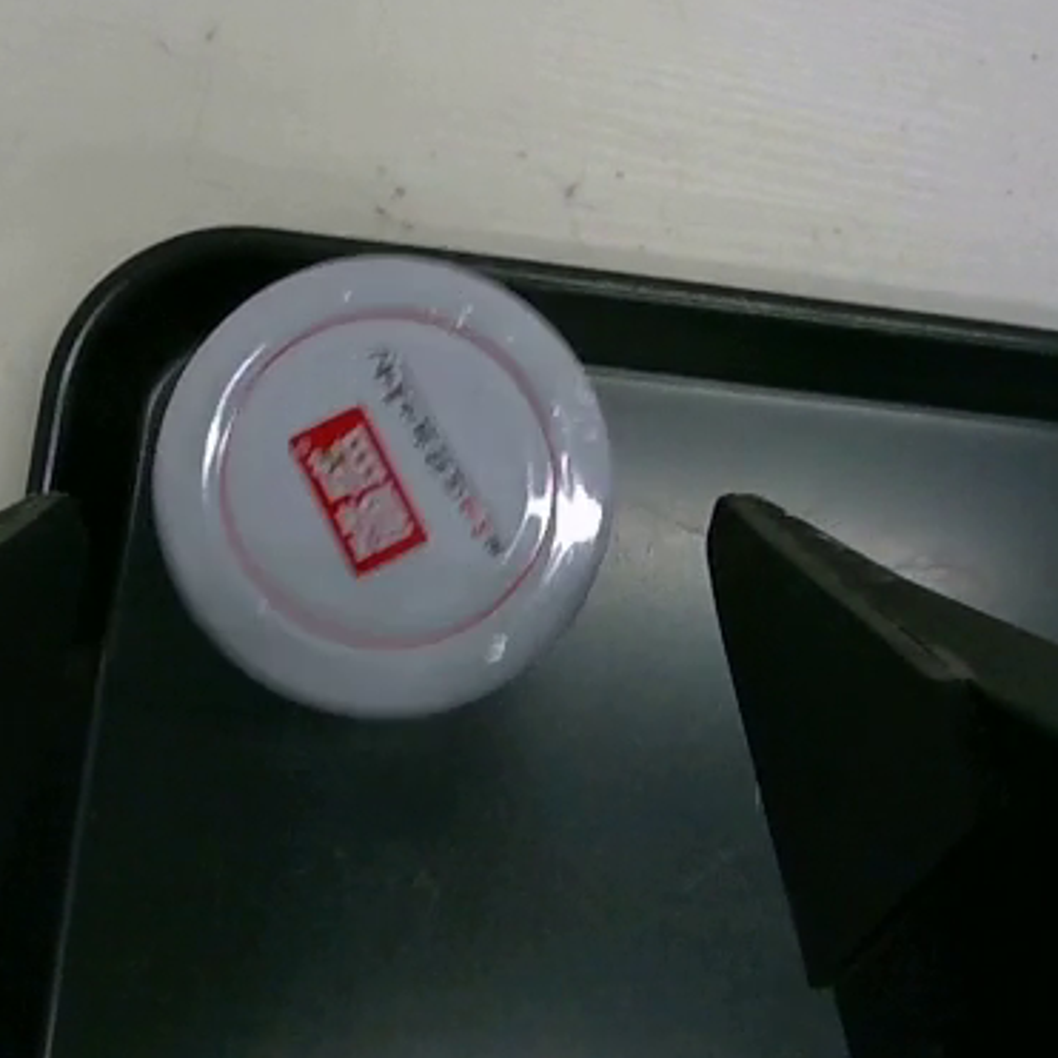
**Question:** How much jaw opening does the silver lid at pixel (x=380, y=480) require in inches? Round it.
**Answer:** 2

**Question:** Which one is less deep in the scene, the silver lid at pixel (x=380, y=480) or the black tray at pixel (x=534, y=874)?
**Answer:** silver lid

